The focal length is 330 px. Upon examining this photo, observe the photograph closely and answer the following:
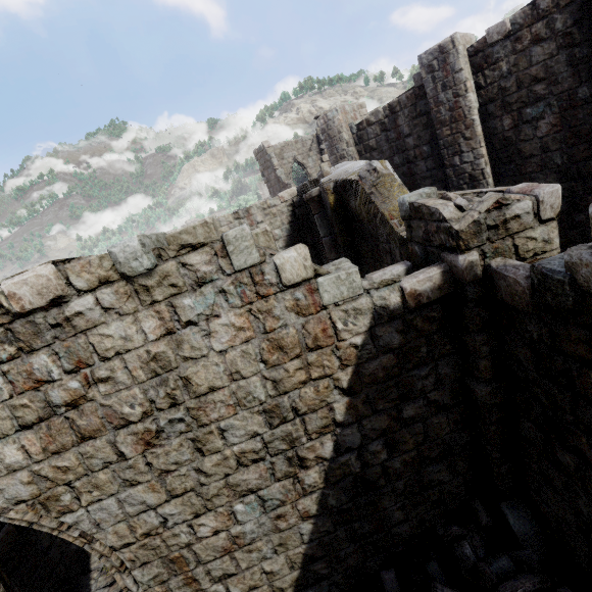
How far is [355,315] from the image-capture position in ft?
13.7

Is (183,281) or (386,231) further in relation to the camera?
(386,231)

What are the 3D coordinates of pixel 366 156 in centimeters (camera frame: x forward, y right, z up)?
(1390, 303, 594)

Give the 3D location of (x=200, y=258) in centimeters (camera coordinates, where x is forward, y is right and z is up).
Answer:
(382, -111, 43)

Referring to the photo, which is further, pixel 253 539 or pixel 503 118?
pixel 503 118

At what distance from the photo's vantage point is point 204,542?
4670 mm

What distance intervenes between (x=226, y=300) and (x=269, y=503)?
3031 millimetres

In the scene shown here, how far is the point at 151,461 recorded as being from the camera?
4222 mm

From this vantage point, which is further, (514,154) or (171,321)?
(514,154)

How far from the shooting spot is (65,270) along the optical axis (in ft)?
11.9

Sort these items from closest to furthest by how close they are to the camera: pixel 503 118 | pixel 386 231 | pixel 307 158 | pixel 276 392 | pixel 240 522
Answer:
pixel 276 392, pixel 240 522, pixel 386 231, pixel 503 118, pixel 307 158

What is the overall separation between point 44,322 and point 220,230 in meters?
9.63

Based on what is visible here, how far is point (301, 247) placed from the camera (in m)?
3.84

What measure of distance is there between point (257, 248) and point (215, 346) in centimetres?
130

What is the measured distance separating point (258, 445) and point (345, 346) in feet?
5.86

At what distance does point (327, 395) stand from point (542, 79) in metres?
10.7

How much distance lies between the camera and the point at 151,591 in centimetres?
474

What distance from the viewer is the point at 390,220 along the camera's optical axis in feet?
20.3

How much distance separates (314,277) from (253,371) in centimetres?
141

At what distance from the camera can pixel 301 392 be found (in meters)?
4.31

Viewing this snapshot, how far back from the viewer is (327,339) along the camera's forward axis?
164 inches

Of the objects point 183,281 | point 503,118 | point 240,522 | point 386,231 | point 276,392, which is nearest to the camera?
point 183,281

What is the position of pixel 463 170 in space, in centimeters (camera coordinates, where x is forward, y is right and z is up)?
(1099, 568, 423)
